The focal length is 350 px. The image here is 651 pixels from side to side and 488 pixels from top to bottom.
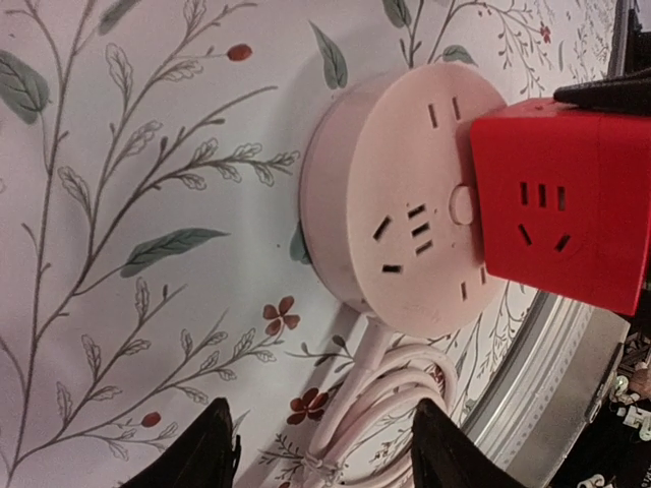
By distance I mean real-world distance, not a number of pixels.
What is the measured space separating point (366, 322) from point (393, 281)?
42 mm

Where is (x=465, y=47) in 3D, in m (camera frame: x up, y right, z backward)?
(0.094, 0.070, -0.144)

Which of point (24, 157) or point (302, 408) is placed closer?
point (24, 157)

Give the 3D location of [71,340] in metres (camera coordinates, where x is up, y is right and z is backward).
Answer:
(-0.032, -0.079, -0.086)

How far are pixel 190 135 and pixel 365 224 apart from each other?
58mm

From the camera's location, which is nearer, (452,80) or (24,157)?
(24,157)

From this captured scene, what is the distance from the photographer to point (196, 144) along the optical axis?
0.10 metres

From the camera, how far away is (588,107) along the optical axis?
0.08 meters

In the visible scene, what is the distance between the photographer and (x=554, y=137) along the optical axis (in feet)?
0.25

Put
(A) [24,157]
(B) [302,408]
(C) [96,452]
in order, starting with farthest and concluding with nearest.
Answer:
(B) [302,408], (C) [96,452], (A) [24,157]

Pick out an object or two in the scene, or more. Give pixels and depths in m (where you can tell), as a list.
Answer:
- table (153, 153): 0.091 m
- coiled cable (376, 397)

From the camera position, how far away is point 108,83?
0.263 feet

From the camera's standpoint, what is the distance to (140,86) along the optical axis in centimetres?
8.5

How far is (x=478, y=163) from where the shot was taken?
0.10m

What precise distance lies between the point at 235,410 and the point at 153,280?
60 millimetres

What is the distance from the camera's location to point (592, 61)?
9.19 inches

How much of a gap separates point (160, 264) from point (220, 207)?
0.03 m

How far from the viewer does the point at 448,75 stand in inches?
4.01
